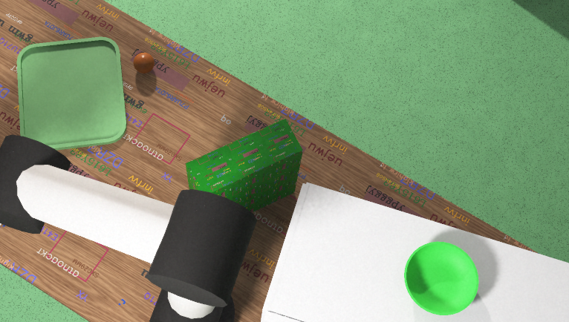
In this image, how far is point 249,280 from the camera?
1548 millimetres

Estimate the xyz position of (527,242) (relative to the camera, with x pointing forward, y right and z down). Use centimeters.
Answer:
(240.2, 66.6, 22.3)

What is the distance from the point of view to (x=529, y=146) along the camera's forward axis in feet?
8.216

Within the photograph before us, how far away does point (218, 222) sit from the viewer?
102.4cm

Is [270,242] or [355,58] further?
[355,58]

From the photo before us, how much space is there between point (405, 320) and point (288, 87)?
4.495 ft

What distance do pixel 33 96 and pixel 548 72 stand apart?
62.23 inches

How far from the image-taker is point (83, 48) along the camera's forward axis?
1.688 metres

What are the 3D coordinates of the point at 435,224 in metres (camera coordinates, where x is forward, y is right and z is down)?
(1.294, 0.224, 0.094)

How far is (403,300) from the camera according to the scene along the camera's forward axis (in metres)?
1.251

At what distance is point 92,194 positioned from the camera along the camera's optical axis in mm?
1140

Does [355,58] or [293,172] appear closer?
[293,172]

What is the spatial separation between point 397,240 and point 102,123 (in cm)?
64.6

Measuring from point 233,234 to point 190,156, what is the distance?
2.007 feet

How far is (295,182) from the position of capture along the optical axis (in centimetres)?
155.1

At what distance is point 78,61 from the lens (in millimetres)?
1678

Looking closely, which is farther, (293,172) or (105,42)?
(105,42)
